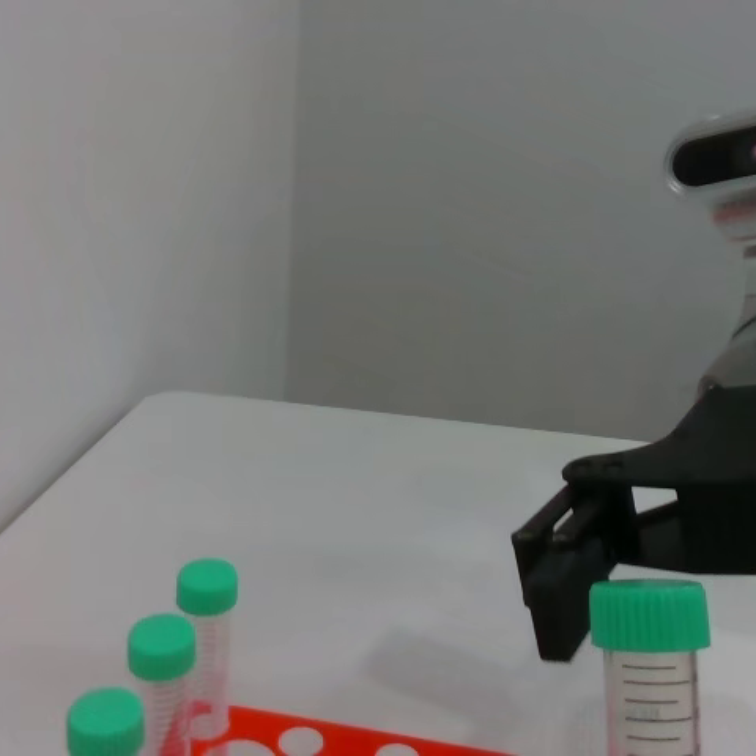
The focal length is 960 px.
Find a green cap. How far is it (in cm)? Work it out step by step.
Location: (106, 715)
Endpoints: (66, 722), (142, 722)
Span in pixels = 142 - 66 = 76 px
Physical span ≈ 2.1 cm
Depth = focal length × physical span / span in pixels = 960 × 2.1 / 76 = 26.5 cm
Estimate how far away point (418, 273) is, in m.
1.13
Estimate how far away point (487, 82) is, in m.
1.03
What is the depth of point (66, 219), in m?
0.64
